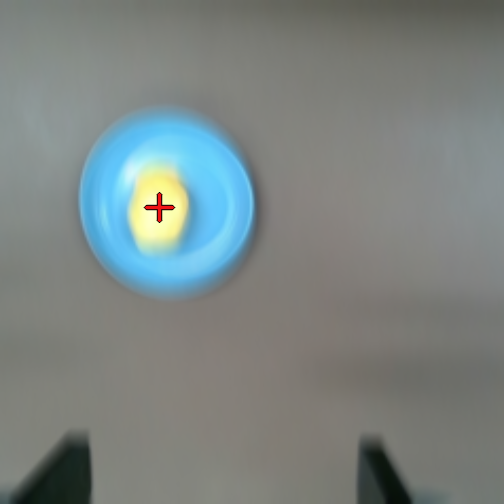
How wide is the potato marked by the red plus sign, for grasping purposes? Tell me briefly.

Just about 62mm.

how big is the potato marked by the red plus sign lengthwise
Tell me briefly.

Probably 88mm.

